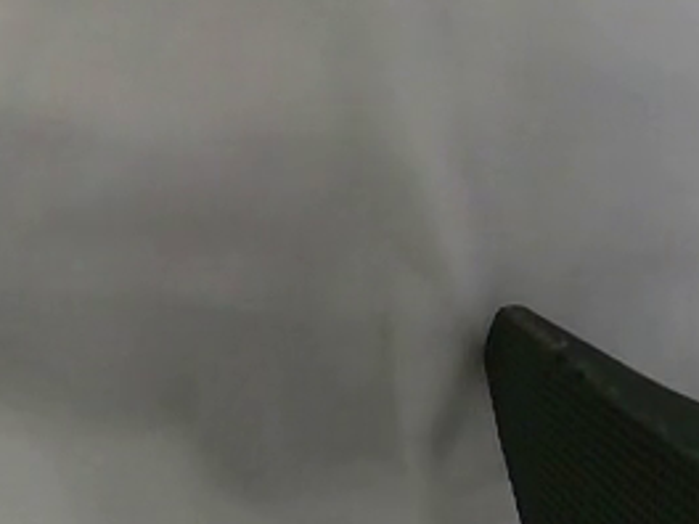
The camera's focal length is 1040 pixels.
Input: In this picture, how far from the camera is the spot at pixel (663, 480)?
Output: ~9.9 cm
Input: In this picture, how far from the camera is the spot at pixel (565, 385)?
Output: ~12.5 cm
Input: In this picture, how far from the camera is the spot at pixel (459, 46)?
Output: ~14.4 cm
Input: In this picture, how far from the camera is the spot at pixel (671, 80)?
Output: ~14.5 cm
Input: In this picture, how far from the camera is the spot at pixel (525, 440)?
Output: ~14.0 cm
